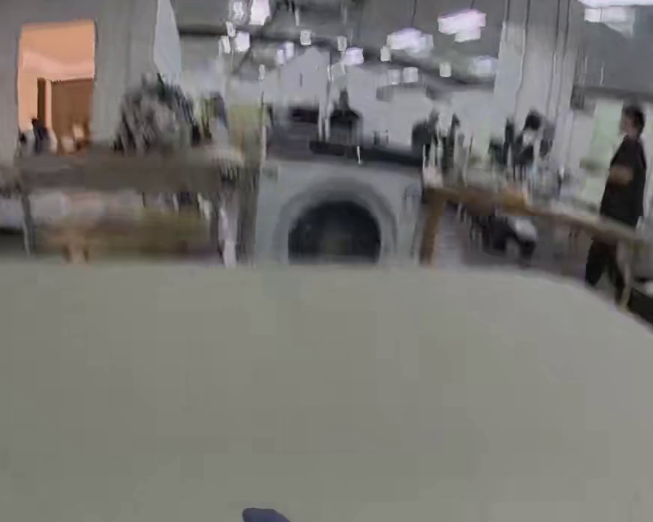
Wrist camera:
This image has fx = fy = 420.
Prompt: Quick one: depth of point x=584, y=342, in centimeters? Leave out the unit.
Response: 80.6

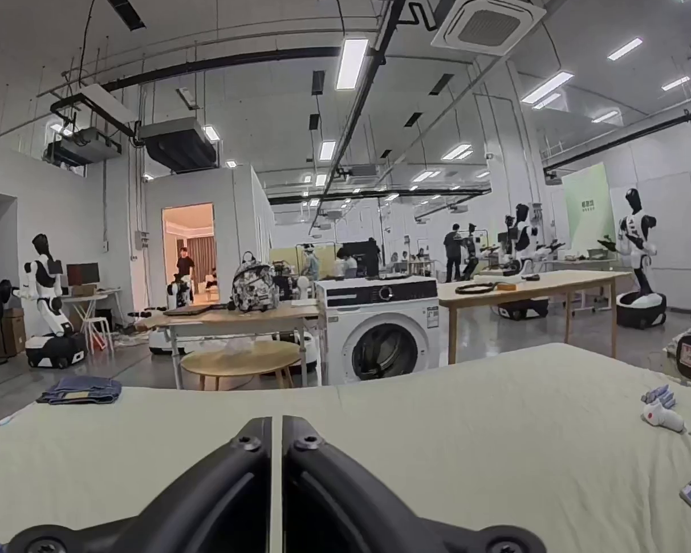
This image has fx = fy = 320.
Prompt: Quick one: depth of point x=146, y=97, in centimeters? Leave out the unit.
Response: 522.0

